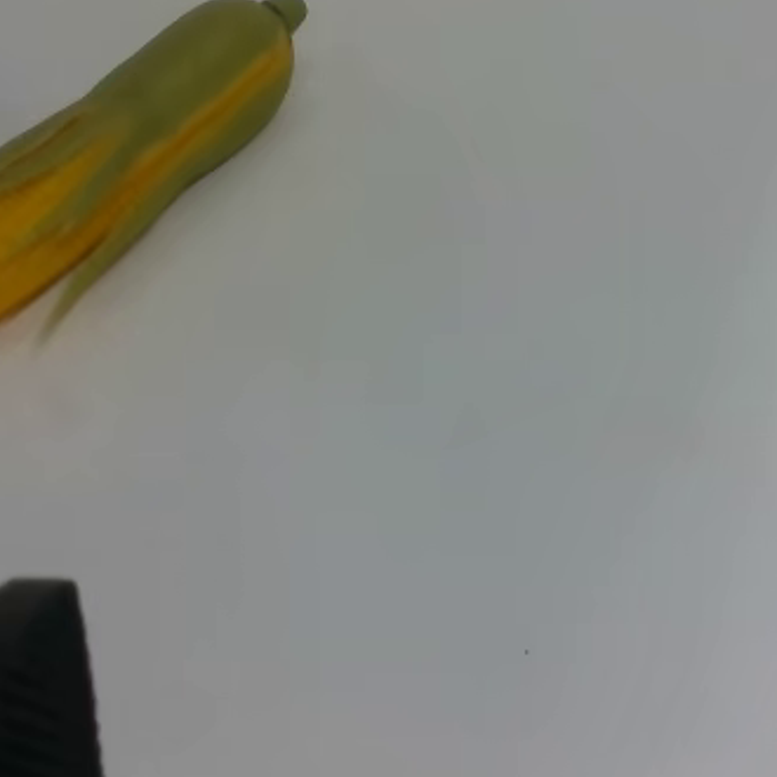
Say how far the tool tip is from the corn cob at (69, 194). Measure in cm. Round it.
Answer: 41 centimetres
